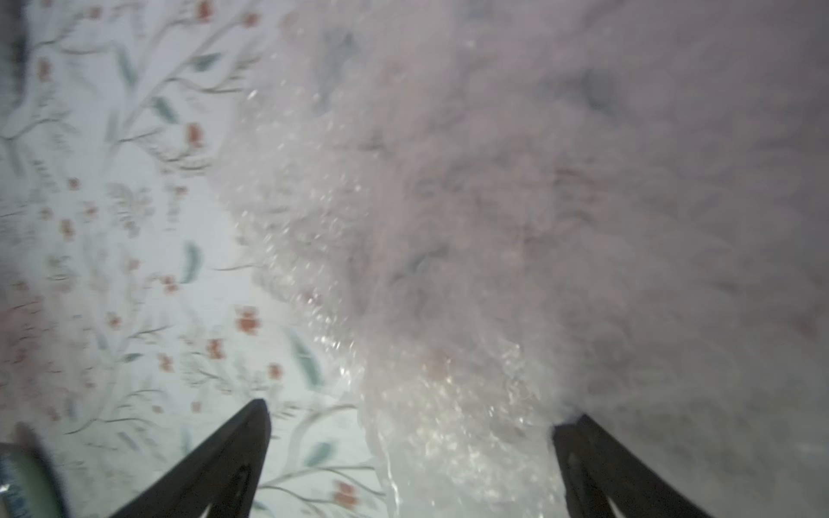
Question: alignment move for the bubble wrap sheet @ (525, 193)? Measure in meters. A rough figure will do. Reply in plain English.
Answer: Move the gripper 0.04 m right and 0.06 m up.

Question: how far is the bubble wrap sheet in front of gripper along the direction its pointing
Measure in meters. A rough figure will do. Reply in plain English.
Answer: Around 0.03 m to go.

